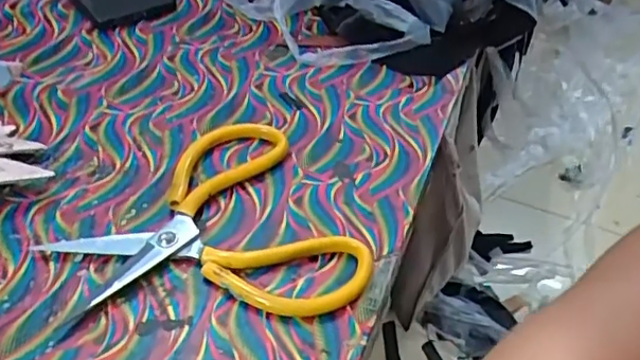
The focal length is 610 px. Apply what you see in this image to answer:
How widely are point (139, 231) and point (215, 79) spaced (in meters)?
0.162

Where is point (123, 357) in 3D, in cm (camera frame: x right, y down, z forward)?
(-10.3, 9.3, 32.2)

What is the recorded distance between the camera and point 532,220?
4.428 ft

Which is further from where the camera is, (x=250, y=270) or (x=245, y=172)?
(x=245, y=172)

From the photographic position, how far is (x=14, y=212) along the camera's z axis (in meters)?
0.383

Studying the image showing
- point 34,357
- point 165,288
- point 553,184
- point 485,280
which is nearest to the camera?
point 34,357

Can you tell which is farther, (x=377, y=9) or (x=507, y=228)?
(x=507, y=228)

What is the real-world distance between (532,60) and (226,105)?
4.648ft

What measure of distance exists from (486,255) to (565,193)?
30.7 cm

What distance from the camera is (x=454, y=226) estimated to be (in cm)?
58.6

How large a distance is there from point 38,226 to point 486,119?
0.619 metres

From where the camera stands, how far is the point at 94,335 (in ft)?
1.077

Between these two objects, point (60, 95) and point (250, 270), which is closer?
point (250, 270)

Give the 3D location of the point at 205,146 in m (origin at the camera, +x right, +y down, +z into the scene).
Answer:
(-0.082, -0.024, 0.434)

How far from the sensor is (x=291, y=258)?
14.53 inches

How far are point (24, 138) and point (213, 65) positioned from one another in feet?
0.510

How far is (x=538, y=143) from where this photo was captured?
1507 millimetres

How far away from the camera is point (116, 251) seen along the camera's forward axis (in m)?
0.361

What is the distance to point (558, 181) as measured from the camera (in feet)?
4.742

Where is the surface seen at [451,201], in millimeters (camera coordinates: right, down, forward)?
(122, 20, 563)

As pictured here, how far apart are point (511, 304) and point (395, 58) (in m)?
0.798

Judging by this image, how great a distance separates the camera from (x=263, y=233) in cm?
38.3

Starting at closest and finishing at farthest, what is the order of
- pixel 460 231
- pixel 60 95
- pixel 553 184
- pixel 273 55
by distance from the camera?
pixel 60 95 → pixel 273 55 → pixel 460 231 → pixel 553 184
